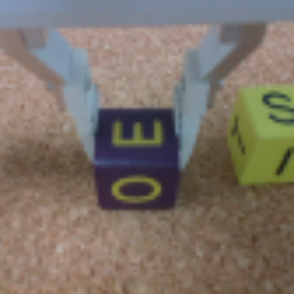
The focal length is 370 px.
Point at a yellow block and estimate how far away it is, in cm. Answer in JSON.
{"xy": [260, 134], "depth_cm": 15.8}
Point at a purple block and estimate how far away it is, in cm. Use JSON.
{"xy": [134, 162], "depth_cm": 15.4}
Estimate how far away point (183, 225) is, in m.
0.168
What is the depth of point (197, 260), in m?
0.157
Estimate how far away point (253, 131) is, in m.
0.162
